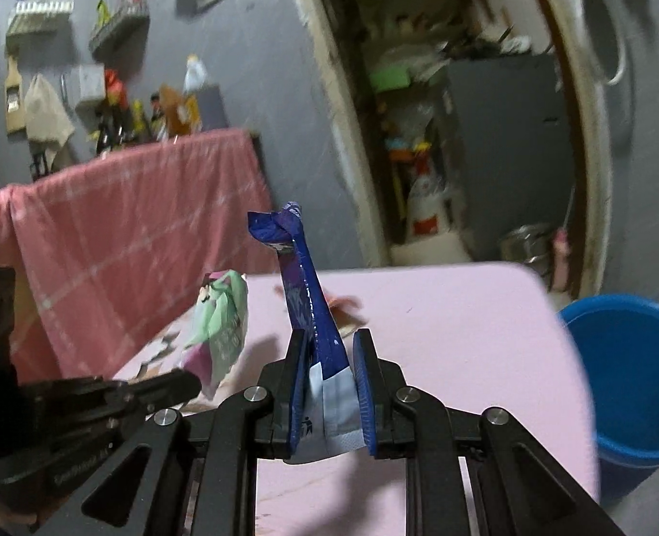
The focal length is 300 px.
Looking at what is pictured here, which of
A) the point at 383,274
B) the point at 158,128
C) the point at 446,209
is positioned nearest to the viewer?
the point at 383,274

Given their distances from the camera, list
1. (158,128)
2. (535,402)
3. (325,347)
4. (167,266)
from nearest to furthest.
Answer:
(325,347) → (535,402) → (167,266) → (158,128)

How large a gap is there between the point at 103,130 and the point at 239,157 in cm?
51.5

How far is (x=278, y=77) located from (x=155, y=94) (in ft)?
1.40

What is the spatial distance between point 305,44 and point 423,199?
3.781 ft

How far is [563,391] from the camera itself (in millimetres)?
137

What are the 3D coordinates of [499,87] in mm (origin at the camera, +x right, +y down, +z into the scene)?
(623, -647, 794)

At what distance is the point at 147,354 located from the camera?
0.998 ft

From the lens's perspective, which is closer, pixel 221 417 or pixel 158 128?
pixel 221 417

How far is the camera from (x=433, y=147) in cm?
151.7

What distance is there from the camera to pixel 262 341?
296mm

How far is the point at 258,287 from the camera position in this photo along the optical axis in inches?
16.34

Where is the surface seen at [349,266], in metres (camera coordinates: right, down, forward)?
(0.059, -0.006, 0.859)

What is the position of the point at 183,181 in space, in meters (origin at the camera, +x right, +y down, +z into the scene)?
(-0.259, -0.153, 0.464)

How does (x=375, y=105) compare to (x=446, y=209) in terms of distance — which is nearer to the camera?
(x=375, y=105)

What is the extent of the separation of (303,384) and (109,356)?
34.0 cm

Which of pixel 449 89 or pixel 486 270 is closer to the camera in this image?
pixel 486 270

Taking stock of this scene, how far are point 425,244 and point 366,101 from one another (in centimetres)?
82.7

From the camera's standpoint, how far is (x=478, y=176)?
38.21 inches

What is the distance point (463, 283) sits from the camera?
29.5cm

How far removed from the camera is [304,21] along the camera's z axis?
565mm

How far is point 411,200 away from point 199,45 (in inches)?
52.02

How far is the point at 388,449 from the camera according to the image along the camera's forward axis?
6.3 centimetres
